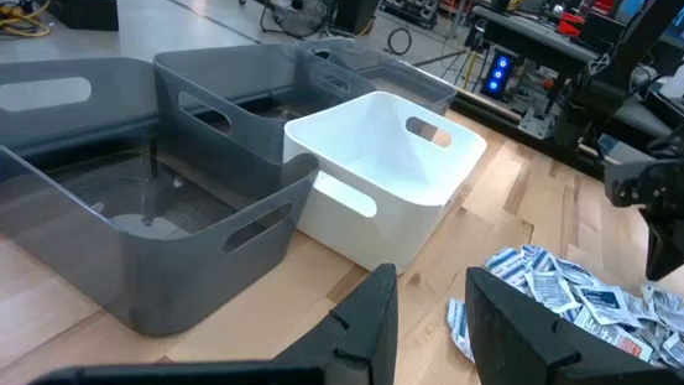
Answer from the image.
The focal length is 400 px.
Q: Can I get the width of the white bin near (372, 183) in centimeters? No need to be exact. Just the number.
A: 14
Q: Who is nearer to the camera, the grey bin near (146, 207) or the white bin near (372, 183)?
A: white bin
